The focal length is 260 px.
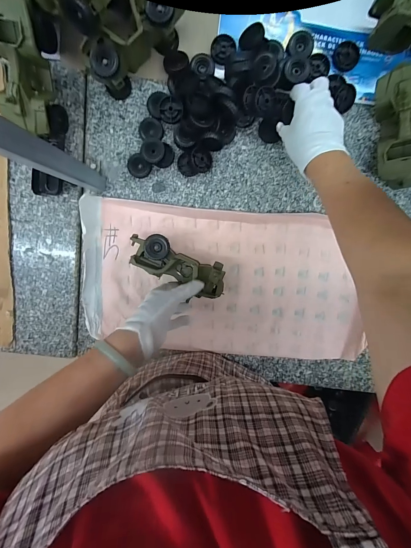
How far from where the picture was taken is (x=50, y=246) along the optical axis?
1.697ft

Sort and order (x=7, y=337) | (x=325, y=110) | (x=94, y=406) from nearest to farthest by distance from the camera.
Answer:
(x=94, y=406)
(x=325, y=110)
(x=7, y=337)

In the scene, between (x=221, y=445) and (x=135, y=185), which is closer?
(x=221, y=445)

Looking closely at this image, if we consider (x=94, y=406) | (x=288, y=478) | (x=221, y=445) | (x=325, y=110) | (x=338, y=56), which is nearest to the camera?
(x=288, y=478)

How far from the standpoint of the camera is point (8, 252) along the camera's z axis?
0.517 m

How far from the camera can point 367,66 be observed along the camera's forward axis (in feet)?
1.556

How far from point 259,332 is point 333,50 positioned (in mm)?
539

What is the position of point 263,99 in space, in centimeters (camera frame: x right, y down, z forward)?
(9.8, -29.6, 43.7)

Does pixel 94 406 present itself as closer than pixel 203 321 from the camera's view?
Yes

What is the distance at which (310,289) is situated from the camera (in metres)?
0.525

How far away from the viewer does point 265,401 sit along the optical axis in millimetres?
215

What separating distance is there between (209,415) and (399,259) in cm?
22.5

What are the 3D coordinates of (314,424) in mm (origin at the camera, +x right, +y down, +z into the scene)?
(81, 112, 192)

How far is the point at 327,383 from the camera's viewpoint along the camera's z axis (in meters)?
0.559

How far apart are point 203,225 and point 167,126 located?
0.639 ft

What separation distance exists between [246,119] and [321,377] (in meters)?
0.540

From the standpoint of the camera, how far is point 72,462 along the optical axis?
0.187 metres

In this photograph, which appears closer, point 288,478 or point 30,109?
point 288,478

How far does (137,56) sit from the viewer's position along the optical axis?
45.5 cm

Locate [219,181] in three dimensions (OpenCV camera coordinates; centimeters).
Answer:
(2.6, -18.0, 49.9)

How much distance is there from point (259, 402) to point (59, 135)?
0.537 metres

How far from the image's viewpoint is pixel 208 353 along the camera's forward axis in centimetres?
52.5

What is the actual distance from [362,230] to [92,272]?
1.539 feet
